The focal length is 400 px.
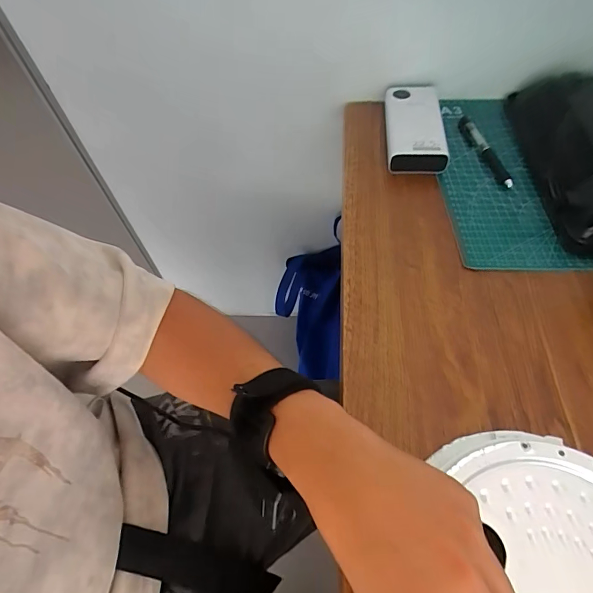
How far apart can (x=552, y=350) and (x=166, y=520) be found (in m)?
0.371

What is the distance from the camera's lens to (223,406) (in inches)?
11.55

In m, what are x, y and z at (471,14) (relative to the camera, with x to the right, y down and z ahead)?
(0.240, -0.387, 0.543)

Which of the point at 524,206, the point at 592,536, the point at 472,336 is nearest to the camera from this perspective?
the point at 592,536

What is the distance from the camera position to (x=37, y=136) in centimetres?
65.6

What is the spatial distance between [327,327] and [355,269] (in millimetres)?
446

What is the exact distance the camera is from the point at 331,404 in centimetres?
24.7

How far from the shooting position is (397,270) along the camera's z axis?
387 mm

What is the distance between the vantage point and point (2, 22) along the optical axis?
1.668ft

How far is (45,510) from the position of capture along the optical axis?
0.867 ft

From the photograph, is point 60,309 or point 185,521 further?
point 185,521

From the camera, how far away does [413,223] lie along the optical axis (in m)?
0.432

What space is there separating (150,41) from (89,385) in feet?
1.182

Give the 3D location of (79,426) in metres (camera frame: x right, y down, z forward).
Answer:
(-0.160, 0.096, 0.292)

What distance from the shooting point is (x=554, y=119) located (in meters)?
0.484

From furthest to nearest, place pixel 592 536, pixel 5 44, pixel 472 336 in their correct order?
1. pixel 5 44
2. pixel 472 336
3. pixel 592 536

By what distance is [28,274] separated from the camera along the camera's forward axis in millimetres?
241

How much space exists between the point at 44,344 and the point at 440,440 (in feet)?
0.937

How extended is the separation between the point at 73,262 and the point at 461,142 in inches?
17.91

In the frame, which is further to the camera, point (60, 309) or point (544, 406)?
point (544, 406)

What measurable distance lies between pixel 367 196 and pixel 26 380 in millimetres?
358

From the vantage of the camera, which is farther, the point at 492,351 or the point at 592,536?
the point at 492,351

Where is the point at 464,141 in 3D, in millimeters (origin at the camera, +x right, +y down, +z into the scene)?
(210, -194, 496)
